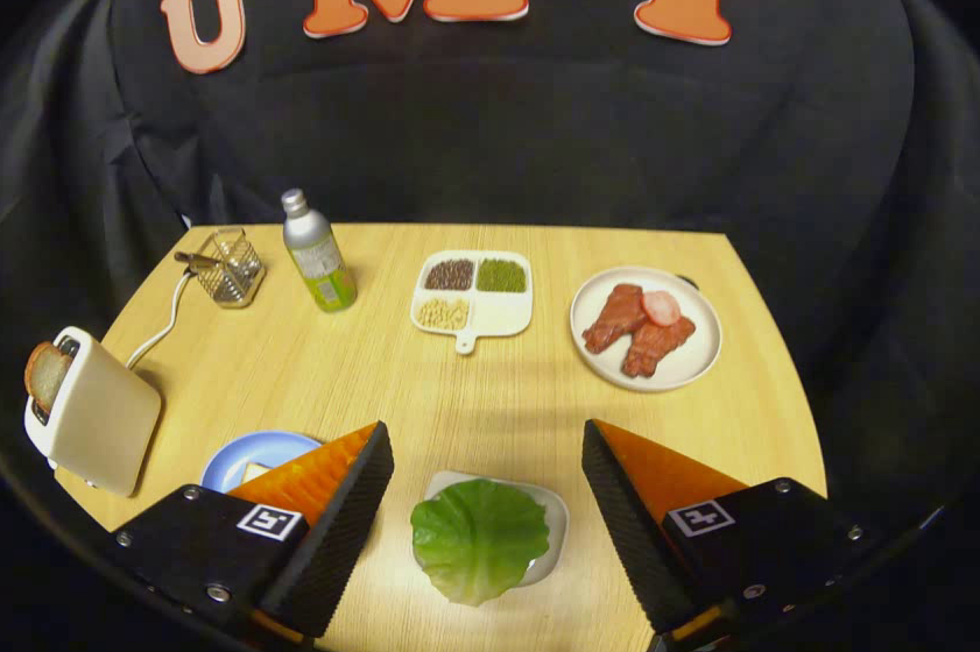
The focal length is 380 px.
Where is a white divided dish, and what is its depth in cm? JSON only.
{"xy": [512, 314], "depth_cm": 48.6}
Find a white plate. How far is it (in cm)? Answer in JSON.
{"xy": [702, 352], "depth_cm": 40.9}
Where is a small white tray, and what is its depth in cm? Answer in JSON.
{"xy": [555, 522], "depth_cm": 27.9}
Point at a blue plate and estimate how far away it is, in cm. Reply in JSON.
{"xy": [253, 455], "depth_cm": 31.4}
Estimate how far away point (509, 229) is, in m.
0.647
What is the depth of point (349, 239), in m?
0.644
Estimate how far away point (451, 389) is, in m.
0.411
